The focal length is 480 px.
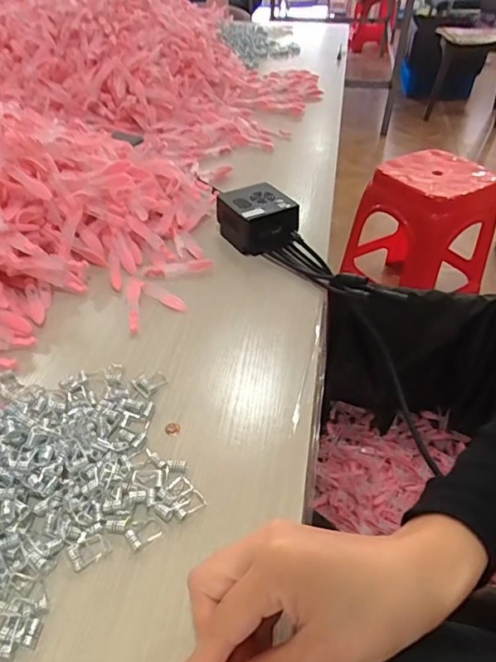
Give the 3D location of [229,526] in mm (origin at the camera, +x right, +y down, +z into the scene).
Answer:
(-13, 132, 322)

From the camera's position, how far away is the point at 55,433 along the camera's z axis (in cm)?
35.1

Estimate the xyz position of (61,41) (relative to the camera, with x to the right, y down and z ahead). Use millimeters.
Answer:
(-322, -500, 839)

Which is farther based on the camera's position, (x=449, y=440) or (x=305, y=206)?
(x=449, y=440)

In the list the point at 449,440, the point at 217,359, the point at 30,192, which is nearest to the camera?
the point at 217,359

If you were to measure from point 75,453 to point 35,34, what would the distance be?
2.686 feet

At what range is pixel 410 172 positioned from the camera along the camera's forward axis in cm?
143.1

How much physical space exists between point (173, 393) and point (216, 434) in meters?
0.06

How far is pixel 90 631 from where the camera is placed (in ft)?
0.88

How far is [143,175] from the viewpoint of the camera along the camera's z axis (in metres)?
0.59

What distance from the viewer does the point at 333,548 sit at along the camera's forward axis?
0.747 feet

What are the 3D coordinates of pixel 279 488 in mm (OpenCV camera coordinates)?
(22, 113, 345)

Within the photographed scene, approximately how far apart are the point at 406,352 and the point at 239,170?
0.67 m

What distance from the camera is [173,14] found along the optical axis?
39.05 inches

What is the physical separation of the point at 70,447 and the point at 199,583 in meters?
0.15

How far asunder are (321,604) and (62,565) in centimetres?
16.9

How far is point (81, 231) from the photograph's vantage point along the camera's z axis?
0.54 meters

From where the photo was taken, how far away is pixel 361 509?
100.6cm

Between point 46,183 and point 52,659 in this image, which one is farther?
point 46,183

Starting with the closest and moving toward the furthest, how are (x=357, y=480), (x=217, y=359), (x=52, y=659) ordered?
(x=52, y=659), (x=217, y=359), (x=357, y=480)

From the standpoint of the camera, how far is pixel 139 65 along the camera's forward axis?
847 millimetres

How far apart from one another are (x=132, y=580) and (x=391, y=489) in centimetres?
85.7

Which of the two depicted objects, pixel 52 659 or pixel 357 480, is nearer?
pixel 52 659
